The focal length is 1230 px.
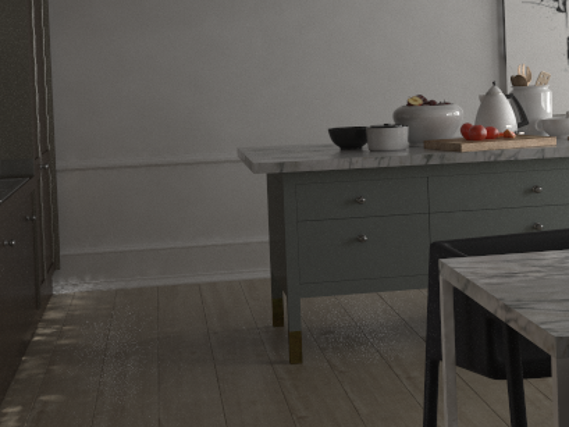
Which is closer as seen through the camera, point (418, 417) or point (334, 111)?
point (418, 417)

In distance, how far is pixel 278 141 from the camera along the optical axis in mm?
6200

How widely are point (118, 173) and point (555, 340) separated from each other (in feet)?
14.1

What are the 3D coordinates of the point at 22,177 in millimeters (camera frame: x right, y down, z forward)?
(-1024, -149, 5028)

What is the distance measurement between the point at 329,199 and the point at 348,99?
1920 mm

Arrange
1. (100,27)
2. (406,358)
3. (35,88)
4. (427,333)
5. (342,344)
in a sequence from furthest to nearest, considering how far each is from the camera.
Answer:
(100,27) → (35,88) → (342,344) → (406,358) → (427,333)

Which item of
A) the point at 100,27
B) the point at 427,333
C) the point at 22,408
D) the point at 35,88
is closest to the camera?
the point at 427,333

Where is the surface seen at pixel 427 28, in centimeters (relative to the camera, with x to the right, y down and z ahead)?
(73, -94, 621)

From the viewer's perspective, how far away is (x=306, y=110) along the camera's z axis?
620cm

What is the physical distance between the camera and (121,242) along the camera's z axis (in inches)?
243

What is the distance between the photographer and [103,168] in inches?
241

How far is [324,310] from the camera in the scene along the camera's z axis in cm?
533

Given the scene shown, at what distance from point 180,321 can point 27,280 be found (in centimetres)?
75

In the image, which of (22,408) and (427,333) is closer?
(427,333)

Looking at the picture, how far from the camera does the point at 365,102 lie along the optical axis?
20.4 ft

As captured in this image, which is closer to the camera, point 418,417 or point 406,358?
point 418,417

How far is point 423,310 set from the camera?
521 centimetres

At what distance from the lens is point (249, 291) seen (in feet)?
19.3

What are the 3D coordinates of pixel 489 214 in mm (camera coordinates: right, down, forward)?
(739, 7, 4435)

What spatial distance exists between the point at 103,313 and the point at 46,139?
0.96 meters

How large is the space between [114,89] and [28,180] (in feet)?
4.29

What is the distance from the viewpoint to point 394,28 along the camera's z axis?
244 inches

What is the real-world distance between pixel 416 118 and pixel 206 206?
6.09ft
